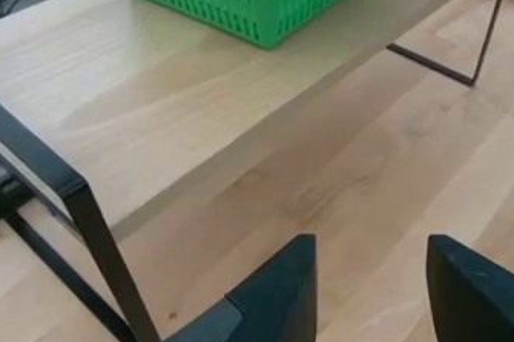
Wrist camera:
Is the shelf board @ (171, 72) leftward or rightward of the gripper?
left
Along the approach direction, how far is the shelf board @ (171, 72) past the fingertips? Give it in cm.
18.6 centimeters
